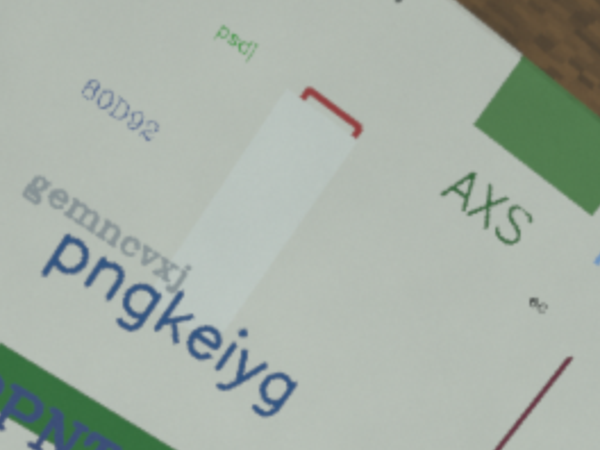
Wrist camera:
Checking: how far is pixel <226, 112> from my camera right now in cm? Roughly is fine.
24 cm.
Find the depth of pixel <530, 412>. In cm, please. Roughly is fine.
27 cm.
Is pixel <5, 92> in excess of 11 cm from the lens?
Yes.
